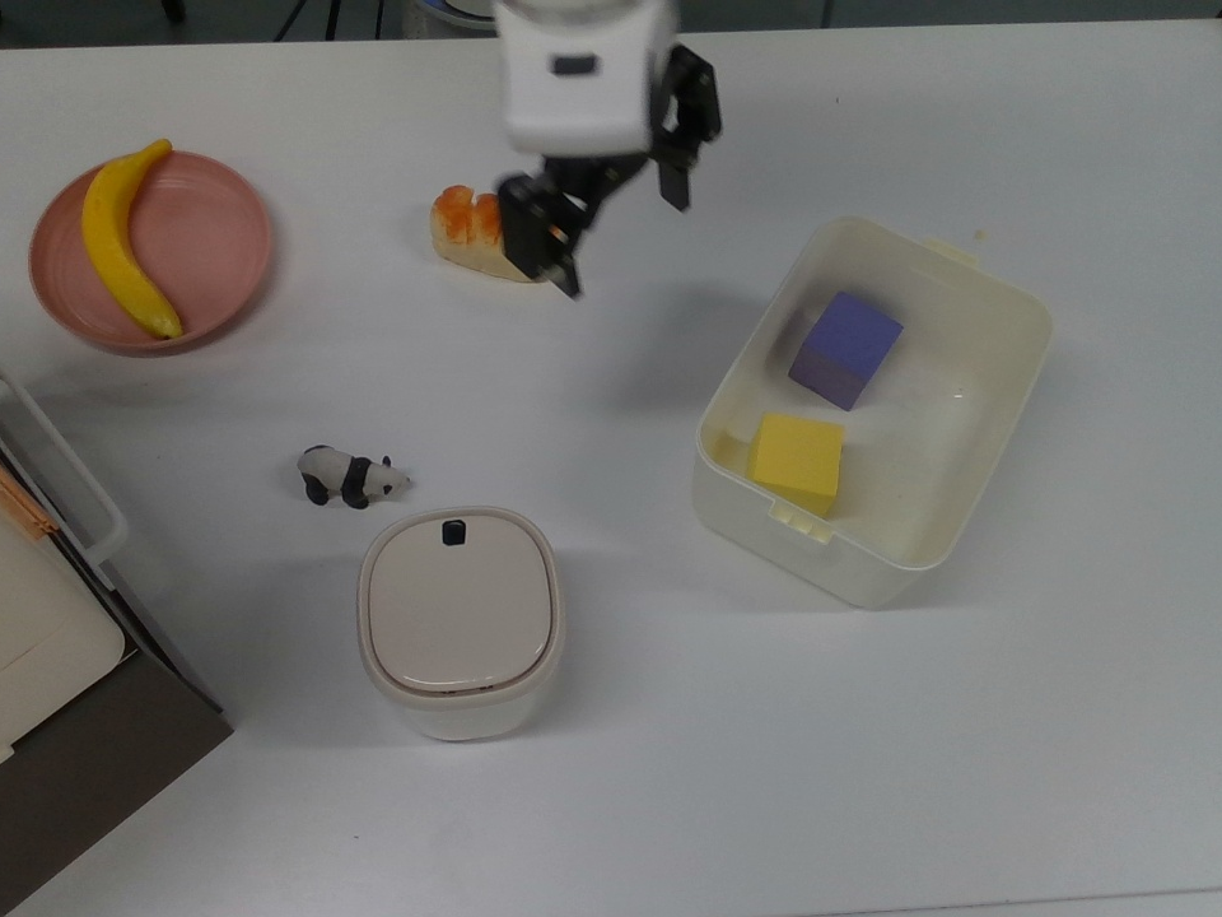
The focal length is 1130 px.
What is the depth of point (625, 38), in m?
0.500
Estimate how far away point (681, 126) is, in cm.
67.5
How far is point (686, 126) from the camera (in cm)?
67.4
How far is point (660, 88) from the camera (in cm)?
56.6
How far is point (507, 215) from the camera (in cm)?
62.0
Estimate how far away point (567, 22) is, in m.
0.500
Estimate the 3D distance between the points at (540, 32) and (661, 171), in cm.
20.5
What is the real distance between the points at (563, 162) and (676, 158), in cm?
8.6
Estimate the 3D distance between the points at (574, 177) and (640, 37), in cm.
12.0
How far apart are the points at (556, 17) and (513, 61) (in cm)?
2.7
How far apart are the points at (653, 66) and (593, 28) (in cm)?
3.5
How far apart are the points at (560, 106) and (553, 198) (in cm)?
14.6
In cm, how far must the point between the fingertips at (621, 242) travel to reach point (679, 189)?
4.8
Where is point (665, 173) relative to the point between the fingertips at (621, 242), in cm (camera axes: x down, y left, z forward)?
-4.1, -2.6, -0.8
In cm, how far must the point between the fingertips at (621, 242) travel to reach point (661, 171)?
4.9
